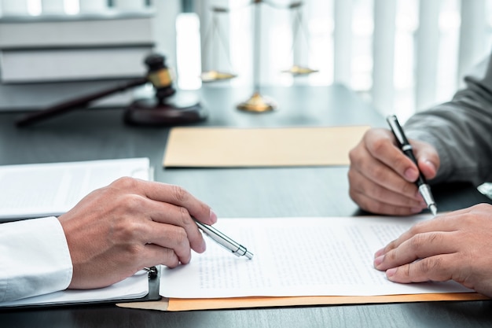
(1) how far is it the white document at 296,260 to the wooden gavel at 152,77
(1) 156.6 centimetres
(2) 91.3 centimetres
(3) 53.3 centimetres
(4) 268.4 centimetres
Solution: 3
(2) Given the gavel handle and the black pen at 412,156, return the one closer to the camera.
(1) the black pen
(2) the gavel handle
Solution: 1
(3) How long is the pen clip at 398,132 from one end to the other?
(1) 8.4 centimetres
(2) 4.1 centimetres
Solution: 2
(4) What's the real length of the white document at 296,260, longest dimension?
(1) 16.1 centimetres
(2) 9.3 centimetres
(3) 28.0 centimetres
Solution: 3
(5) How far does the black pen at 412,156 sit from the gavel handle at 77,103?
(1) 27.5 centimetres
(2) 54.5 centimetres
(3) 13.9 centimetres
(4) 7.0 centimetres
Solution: 2
